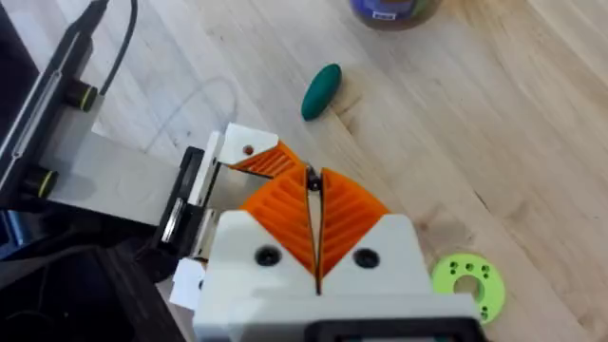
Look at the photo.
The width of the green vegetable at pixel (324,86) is 1.4 in.
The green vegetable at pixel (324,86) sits 19.4 in from the camera.
